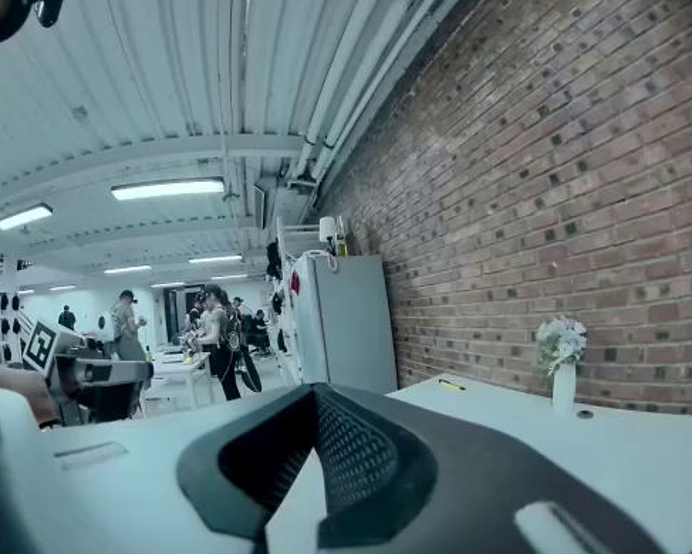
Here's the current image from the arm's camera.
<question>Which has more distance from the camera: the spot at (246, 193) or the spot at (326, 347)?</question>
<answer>The spot at (246, 193).</answer>
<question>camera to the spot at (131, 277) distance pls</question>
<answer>3.15 m.</answer>
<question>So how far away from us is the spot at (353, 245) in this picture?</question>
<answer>2.02 m.</answer>
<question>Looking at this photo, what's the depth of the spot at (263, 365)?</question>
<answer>3.68 m.</answer>
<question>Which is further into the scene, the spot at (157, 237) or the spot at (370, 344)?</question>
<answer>The spot at (157, 237).</answer>
